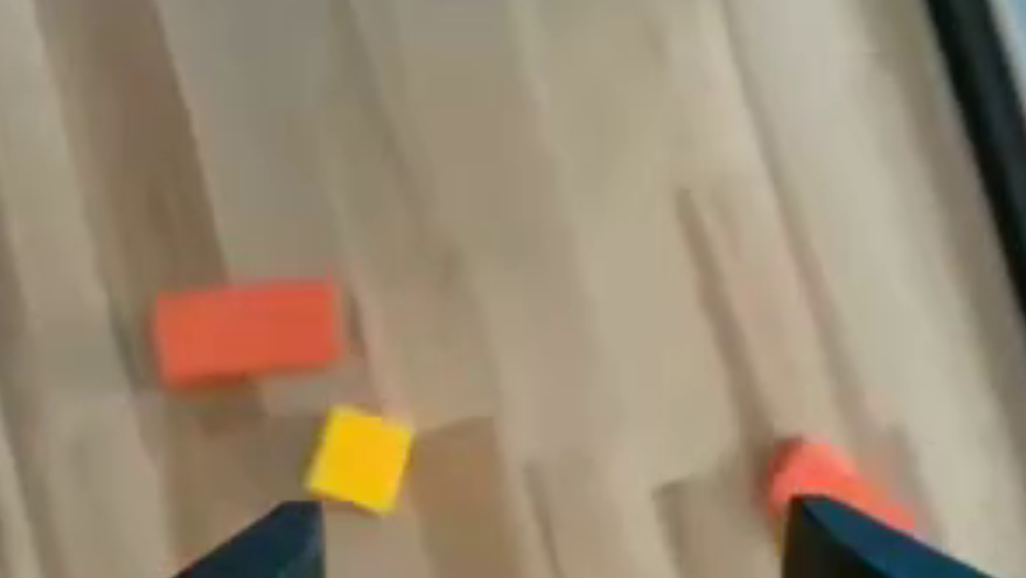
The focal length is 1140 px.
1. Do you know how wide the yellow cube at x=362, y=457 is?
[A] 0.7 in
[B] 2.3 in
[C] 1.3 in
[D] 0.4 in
[C] 1.3 in
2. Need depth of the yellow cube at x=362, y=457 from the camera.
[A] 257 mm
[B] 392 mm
[B] 392 mm
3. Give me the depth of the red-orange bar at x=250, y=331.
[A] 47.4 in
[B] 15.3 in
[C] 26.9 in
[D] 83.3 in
[B] 15.3 in
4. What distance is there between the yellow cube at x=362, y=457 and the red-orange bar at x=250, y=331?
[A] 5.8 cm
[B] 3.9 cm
[A] 5.8 cm
